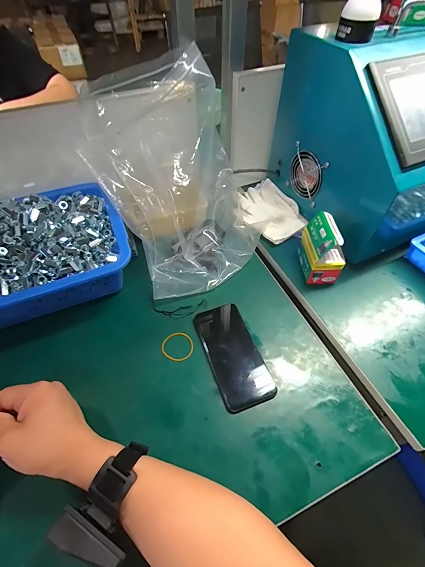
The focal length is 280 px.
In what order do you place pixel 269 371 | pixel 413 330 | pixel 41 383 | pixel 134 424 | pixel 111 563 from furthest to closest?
pixel 413 330
pixel 269 371
pixel 134 424
pixel 41 383
pixel 111 563

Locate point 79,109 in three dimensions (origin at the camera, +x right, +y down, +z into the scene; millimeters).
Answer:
(-190, -247, 397)

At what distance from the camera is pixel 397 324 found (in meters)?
0.453

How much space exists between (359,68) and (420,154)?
0.142 meters

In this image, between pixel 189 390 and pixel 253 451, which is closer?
pixel 253 451

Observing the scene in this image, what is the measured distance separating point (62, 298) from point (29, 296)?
5.9 centimetres

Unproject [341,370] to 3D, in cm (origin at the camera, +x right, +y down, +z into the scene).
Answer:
(18.6, 12.6, 40.4)

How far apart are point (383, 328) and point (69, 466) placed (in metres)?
0.463

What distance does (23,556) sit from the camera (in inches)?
11.41

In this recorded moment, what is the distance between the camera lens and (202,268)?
0.477 m

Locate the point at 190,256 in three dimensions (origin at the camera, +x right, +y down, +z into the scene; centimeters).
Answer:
(-3.9, -4.7, 49.4)

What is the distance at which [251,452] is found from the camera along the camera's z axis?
13.25 inches

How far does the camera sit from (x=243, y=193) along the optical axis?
0.640 metres

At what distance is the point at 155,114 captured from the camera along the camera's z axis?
44.9 centimetres

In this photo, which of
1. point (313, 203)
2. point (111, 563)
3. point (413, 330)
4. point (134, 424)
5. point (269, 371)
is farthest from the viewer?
point (313, 203)

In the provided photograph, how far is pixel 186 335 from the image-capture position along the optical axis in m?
0.435

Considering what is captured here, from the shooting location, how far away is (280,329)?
0.445 m

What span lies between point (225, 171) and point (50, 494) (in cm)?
55.6

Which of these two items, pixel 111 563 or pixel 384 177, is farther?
pixel 384 177

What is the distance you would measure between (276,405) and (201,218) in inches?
13.22

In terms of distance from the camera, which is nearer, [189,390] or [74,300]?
[189,390]

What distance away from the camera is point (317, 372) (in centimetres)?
40.6

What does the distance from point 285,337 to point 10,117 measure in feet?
1.733
